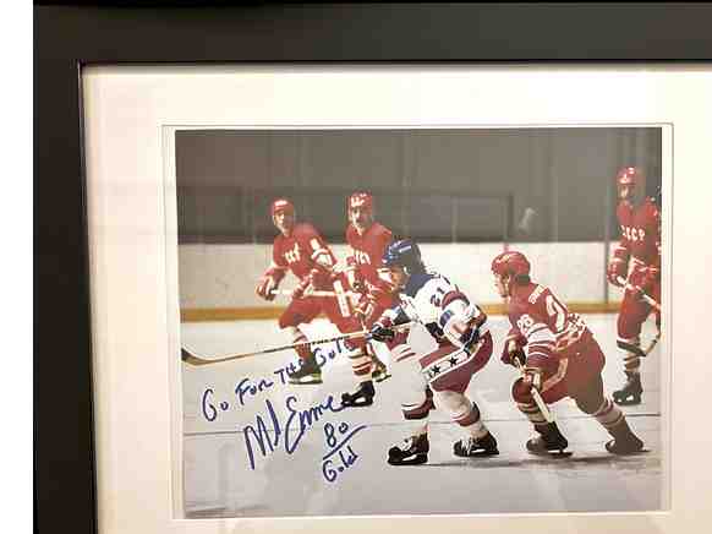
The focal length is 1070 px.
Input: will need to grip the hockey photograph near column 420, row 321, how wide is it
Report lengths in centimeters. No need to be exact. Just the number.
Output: 25
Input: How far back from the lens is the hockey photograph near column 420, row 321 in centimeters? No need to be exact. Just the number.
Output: 56
